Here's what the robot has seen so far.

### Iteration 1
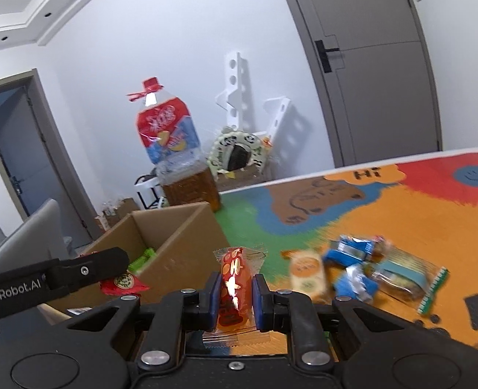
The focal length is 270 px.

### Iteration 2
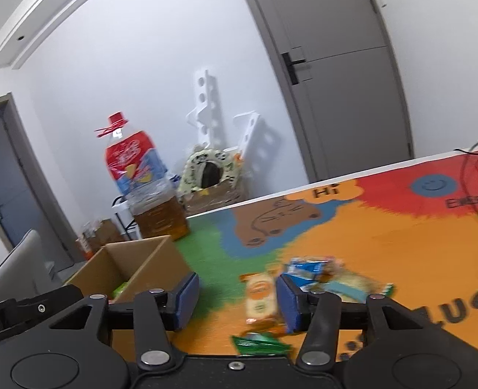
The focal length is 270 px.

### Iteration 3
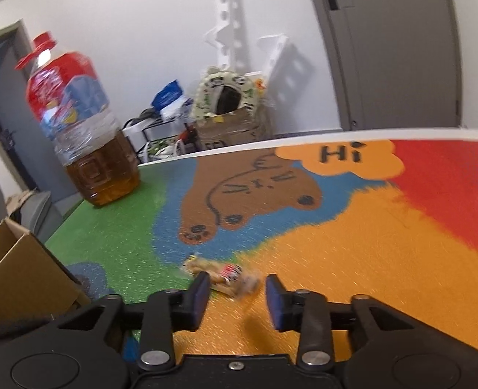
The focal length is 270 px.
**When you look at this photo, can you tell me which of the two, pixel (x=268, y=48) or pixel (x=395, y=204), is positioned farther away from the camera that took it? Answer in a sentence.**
Pixel (x=268, y=48) is the more distant one.

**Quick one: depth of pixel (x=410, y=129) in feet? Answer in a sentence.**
It's 1.0 ft away.

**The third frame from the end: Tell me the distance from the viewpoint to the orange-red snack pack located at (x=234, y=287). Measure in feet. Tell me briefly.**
Roughly 0.4 ft from the viewpoint.

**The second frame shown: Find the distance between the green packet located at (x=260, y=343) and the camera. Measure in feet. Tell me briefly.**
Depth: 0.7 ft.

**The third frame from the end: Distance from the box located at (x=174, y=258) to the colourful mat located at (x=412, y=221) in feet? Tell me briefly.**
1.0 ft

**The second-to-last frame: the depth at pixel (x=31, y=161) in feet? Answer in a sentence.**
It's 7.1 ft away.

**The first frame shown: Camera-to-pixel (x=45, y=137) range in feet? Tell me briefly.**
7.5 ft from the camera.

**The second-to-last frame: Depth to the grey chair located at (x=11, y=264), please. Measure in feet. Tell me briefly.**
Around 1.4 ft.

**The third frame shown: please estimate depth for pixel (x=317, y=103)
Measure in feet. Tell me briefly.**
About 5.4 ft from the camera.

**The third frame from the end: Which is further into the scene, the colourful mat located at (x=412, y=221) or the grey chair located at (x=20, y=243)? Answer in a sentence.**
The grey chair lies farther out.

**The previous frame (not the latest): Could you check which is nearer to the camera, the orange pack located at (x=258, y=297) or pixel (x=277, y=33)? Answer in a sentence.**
That's the orange pack located at (x=258, y=297).

